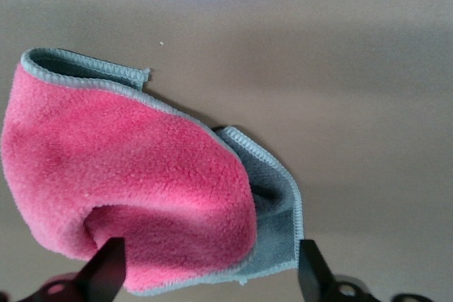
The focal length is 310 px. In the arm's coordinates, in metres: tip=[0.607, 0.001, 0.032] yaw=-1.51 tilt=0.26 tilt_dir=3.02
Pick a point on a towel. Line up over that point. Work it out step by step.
Towel: pixel (130, 188)
Going straight down, the gripper lands at: (215, 246)
Error right in the image ≈ -0.031 m
Error up in the image ≈ 0.048 m
Image right, in the arm's axes = (cos(yaw), sin(yaw)) = (cos(-1.51), sin(-1.51)) = (0.061, -0.998)
Image up, in the arm's axes = (-sin(yaw), cos(yaw)) = (0.998, 0.061)
Move = error right × image right + error up × image up = -0.031 × (0.061, -0.998) + 0.048 × (0.998, 0.061) = (0.046, 0.034) m
Goal = tip + move = (0.607, 0.001) + (0.046, 0.034) = (0.653, 0.035) m
Distance to move = √(0.046² + 0.034²) = 0.057 m
Lined up to begin with (within 0.02 m)? 0.057 ≥ 0.02, so no
